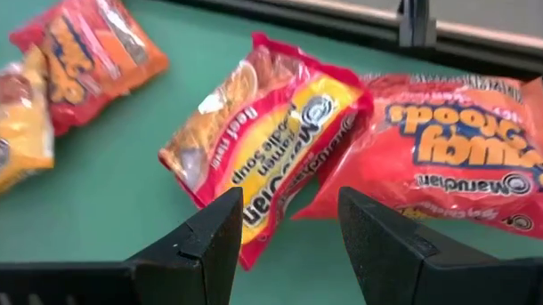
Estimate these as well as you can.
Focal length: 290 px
Camera distance of the spot at pixel (494, 155)? Report lengths in centimeters. Number only.
15.0
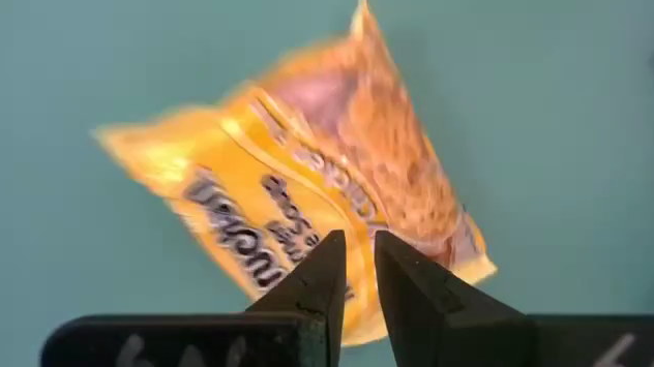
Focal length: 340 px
Camera distance of the spot at pixel (416, 260)? Report lengths in centimeters. Number only.
8.1
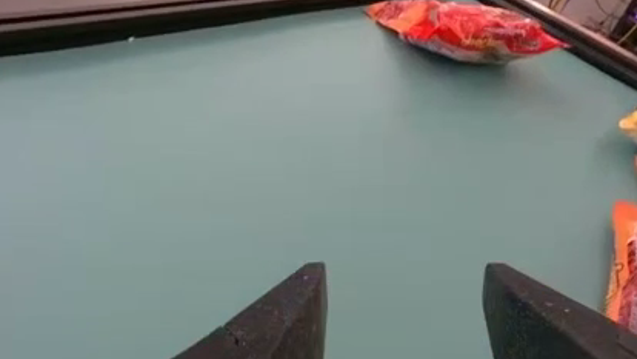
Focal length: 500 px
Camera distance of the spot at pixel (551, 221)? Report lengths in centimeters. Number only.
30.5
